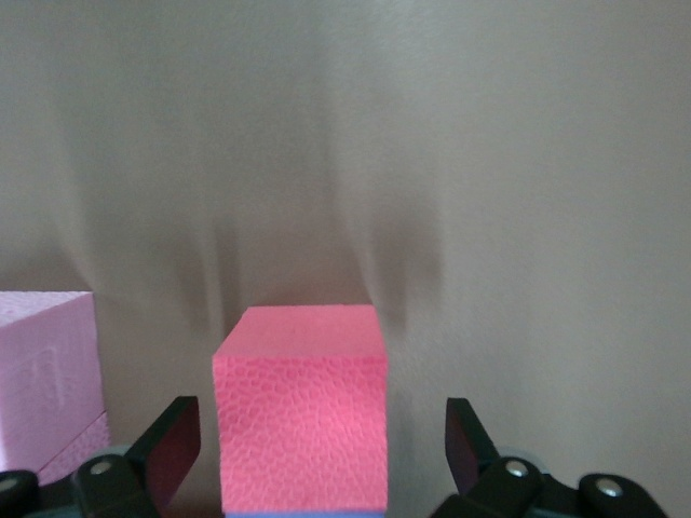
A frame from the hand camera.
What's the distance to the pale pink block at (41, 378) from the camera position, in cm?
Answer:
16.5 cm
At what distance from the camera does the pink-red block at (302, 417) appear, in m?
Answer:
0.140 m
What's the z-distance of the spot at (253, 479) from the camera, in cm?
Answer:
14.3 cm
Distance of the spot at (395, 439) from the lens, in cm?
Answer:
21.2 cm
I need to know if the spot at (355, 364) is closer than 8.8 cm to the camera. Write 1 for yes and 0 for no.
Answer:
0
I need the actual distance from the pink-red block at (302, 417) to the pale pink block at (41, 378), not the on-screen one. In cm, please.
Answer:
11.0 cm
